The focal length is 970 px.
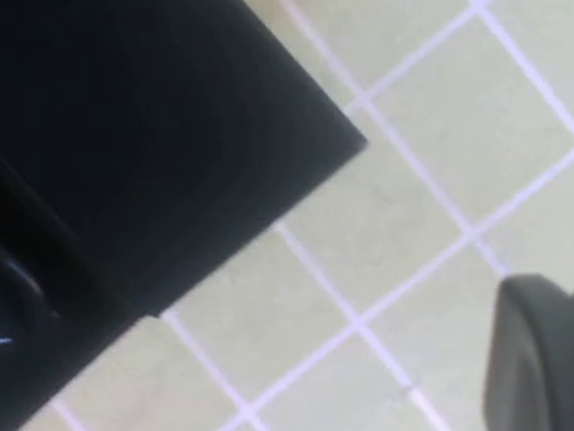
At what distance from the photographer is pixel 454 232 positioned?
300 mm

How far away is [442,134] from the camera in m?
0.296

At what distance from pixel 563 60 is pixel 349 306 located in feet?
0.319

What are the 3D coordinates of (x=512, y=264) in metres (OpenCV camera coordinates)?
(0.067, 0.015, 0.302)

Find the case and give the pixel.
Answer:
(61, 58)

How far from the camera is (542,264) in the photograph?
0.994ft

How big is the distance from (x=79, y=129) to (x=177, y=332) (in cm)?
7.4

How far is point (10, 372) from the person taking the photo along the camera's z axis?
0.250 meters

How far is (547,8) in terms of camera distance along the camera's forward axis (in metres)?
0.298

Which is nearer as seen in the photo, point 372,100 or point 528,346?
point 528,346

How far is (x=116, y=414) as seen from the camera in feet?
0.949

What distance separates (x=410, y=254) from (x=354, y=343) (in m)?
0.032

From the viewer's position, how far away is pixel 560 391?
94 mm

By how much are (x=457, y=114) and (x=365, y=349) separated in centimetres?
7.5

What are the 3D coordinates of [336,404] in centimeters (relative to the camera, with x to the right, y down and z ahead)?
(1.5, 5.6, 29.7)

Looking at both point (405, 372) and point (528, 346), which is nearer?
point (528, 346)

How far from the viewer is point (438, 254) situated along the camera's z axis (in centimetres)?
29.9
